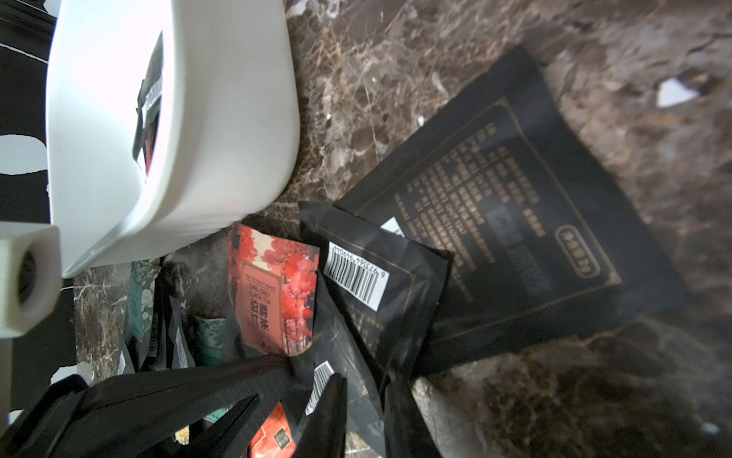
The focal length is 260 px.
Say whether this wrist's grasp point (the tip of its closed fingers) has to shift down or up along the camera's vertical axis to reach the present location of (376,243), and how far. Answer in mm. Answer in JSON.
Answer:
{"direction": "up", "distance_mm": 47}

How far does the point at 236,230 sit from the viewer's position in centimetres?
15.2

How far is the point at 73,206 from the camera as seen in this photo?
0.682ft

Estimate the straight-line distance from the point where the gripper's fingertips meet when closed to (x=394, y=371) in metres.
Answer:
0.015

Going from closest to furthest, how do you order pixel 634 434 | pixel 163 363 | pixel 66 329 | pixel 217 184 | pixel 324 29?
1. pixel 634 434
2. pixel 217 184
3. pixel 324 29
4. pixel 163 363
5. pixel 66 329

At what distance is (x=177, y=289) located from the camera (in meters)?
0.228

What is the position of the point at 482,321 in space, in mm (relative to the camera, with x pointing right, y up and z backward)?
(42, -28, -89)

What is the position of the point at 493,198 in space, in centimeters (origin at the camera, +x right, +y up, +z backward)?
(4.4, 1.2, -8.7)

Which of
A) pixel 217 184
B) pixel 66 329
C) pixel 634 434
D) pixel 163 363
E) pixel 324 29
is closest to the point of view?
pixel 634 434

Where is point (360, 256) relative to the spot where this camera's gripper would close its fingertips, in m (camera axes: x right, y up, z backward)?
(-0.001, 0.042, -0.019)

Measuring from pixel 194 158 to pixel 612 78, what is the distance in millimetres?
129

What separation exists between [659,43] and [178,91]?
13.2 centimetres

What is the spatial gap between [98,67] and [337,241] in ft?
0.771

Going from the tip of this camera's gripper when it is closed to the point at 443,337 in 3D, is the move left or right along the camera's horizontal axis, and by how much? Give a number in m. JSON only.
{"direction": "right", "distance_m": 0.030}

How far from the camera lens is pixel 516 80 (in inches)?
3.25

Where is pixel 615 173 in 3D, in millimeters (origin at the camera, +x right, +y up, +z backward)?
(70, 16, -70)

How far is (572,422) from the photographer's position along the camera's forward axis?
0.076m

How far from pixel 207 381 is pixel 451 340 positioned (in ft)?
0.341

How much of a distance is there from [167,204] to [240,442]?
0.097 meters

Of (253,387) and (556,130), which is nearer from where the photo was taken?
(556,130)

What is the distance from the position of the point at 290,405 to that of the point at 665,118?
0.179 metres

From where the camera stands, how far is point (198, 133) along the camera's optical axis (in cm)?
8.6

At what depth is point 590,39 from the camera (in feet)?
0.240

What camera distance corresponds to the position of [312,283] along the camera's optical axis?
12.2 cm

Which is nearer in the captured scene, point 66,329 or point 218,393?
point 218,393

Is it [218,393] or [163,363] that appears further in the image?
[163,363]

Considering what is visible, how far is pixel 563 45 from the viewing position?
3.00 inches
